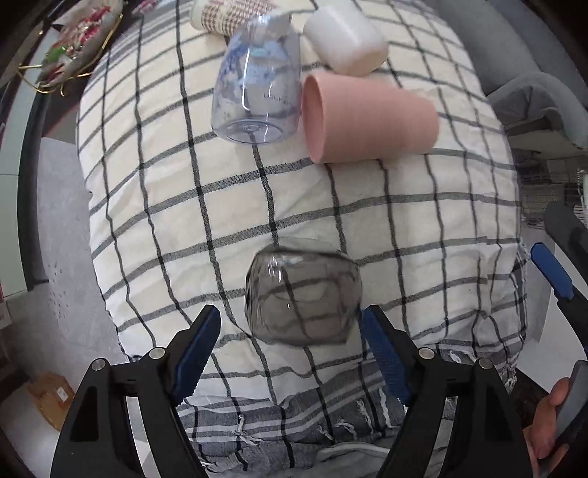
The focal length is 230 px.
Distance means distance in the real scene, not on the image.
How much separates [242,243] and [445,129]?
0.841 feet

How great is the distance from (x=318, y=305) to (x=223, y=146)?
166 mm

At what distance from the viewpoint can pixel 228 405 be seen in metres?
0.221

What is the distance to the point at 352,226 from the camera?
0.201 metres

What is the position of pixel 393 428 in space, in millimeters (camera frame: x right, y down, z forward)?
(144, 254, 221)

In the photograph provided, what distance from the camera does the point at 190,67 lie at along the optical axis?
6.81 inches

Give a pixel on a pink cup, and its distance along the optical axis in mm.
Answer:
(371,117), 128 mm

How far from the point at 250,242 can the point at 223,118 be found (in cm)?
11.0

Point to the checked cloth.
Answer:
(220, 205)

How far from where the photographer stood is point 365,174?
19.4cm

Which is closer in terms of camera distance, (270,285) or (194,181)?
(270,285)

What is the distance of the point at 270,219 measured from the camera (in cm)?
20.0

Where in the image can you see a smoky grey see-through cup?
[303, 296]

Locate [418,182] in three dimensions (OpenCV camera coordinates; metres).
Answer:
(0.127, -0.068, 0.196)

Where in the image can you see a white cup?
[345,37]

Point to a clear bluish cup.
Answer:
[257, 88]

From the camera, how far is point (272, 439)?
217mm

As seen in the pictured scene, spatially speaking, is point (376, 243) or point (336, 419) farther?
point (336, 419)

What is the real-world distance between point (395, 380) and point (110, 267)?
0.949 feet

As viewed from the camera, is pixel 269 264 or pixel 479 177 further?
pixel 479 177

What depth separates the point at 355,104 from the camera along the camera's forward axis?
0.122 metres

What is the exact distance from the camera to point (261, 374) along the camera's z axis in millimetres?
220

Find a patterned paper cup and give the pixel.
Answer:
(228, 14)
